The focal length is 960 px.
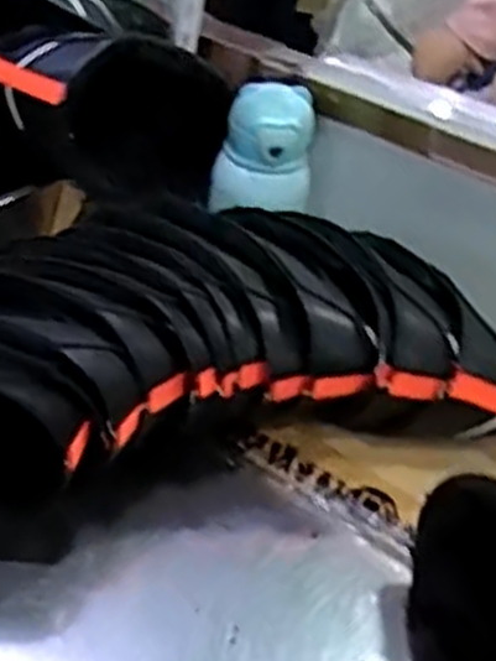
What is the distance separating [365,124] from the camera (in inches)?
31.24

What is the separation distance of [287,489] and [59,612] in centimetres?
18.4

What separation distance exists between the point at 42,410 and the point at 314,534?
20.3cm

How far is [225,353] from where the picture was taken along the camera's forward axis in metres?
0.600

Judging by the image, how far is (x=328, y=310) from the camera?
24.90 inches

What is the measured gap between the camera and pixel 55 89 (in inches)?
26.06

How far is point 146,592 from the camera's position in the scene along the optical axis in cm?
55.4

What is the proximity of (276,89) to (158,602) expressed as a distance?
40.6 cm

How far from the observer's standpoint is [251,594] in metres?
0.572

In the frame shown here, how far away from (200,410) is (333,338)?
0.099 metres

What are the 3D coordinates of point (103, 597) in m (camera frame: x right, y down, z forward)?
(-0.084, 0.156, 0.546)

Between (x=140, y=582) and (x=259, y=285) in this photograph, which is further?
(x=259, y=285)

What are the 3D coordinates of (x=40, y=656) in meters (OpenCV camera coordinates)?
(-0.113, 0.179, 0.507)

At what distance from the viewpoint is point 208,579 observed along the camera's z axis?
57.4 centimetres

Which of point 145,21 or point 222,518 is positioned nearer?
point 222,518

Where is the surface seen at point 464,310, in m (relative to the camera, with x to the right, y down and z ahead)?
(0.141, -0.012, 0.654)

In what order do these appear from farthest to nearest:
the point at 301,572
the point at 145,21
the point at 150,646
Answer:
the point at 145,21 → the point at 301,572 → the point at 150,646

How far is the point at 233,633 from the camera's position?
545 millimetres

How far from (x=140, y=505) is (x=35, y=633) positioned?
11.9 centimetres

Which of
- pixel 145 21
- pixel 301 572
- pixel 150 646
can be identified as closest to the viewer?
pixel 150 646

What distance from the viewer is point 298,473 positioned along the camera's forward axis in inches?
25.74

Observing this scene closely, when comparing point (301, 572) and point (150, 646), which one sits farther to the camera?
point (301, 572)

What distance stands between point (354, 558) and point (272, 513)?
0.198 ft
